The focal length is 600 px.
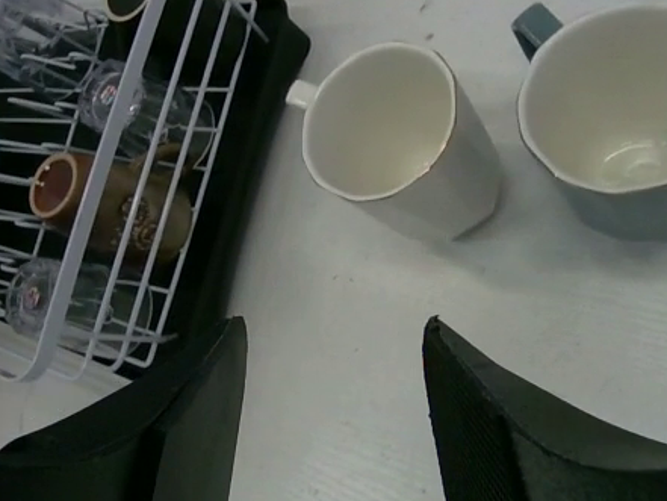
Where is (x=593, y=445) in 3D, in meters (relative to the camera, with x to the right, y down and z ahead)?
(0.031, 0.023, 0.069)

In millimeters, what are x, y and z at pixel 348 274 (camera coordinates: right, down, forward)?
(10, 16, 395)

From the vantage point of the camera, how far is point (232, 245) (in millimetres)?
422

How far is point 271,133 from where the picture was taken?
45.9 centimetres

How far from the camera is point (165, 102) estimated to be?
36.0cm

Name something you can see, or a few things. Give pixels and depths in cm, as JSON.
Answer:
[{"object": "cream mug", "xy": [393, 140], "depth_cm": 32.4}, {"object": "bench", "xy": [598, 359], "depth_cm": 30.7}]

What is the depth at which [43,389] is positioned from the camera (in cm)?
52.4

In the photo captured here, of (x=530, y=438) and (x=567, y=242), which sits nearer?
(x=530, y=438)

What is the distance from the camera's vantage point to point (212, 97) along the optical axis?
420 mm

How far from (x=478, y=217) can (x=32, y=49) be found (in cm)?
38.2

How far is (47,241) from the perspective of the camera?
0.49 metres

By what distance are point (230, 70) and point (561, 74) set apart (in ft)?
0.81

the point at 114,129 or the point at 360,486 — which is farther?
the point at 360,486

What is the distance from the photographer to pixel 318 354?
1.285ft

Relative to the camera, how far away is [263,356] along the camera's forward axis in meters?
0.41

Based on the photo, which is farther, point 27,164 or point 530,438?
point 27,164

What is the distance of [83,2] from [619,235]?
598 millimetres

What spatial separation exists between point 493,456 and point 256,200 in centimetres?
38.5
